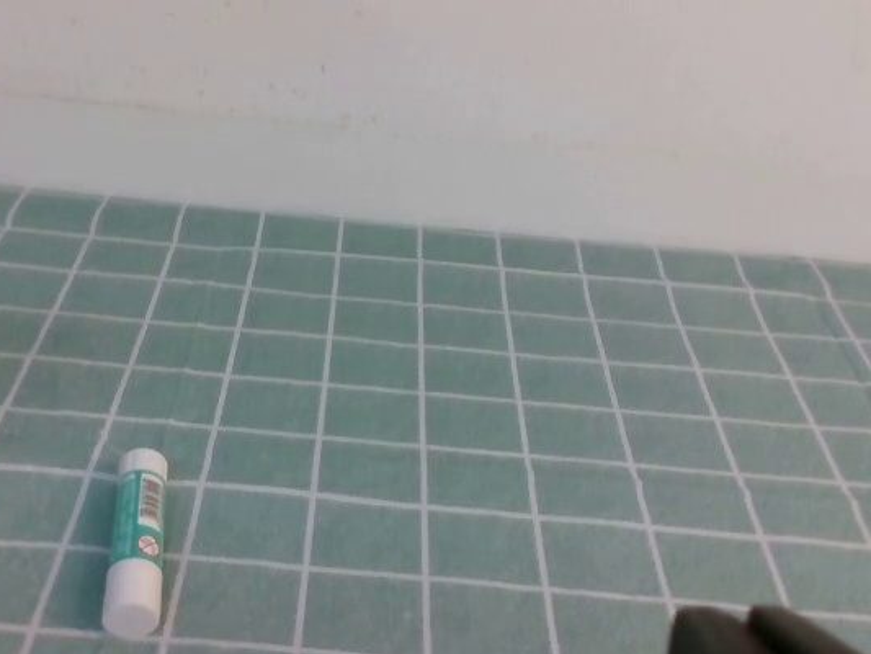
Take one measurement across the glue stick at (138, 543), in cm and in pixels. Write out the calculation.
Physical span ≈ 1.8 cm
Edges: (113, 542), (162, 545)
Span in the image = √((162 − 113)² + (545 − 542)²) = 49 px
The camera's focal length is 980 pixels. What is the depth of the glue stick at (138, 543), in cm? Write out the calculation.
Distance from the camera = focal length × physical span / span in the image = 980 × 1.8 / 49 = 36.0 cm
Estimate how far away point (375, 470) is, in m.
0.447
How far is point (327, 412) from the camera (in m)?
0.475
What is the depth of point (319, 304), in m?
0.543
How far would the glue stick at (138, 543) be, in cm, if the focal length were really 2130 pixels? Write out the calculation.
Distance from the camera = focal length × physical span / span in the image = 2130 × 1.8 / 49 = 78.2 cm
